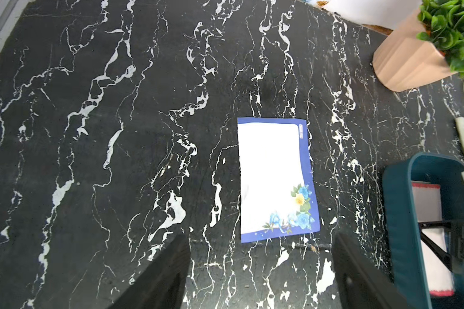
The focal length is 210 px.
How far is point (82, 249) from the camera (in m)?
0.224
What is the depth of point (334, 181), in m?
0.345
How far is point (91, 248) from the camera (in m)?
0.227
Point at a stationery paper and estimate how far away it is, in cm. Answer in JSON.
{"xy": [278, 197], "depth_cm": 30.1}
